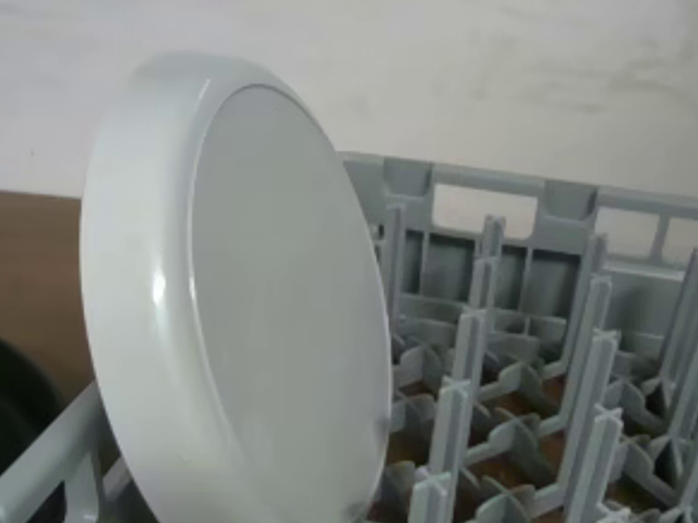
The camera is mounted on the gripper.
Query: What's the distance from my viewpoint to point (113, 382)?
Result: 0.187 metres
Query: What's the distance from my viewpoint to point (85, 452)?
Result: 0.229 metres
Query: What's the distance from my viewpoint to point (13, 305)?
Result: 0.492 metres
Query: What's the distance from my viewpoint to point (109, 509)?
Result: 0.239 metres
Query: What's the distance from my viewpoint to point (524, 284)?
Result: 0.469 metres
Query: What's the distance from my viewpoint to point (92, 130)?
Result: 0.633 metres
